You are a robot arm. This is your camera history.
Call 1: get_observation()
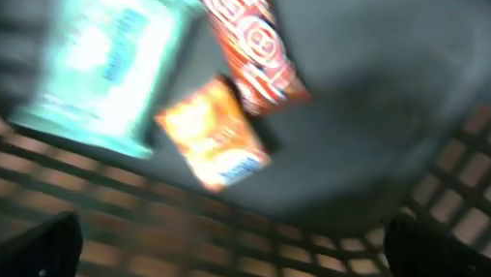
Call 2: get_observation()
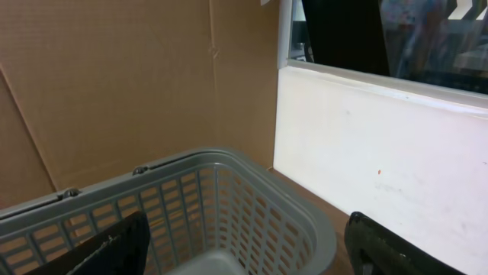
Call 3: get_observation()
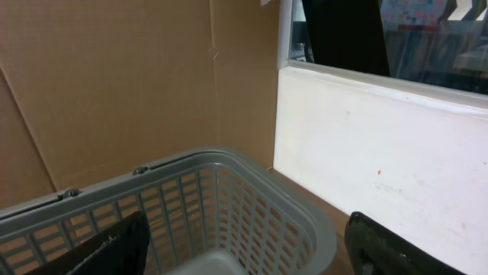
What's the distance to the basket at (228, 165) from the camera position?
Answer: 17.8 inches
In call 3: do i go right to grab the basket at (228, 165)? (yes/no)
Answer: no
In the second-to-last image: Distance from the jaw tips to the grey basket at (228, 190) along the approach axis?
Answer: 12.1 inches
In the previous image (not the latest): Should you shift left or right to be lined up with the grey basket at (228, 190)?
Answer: left
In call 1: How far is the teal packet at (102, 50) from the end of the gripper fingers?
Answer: 6.5 inches
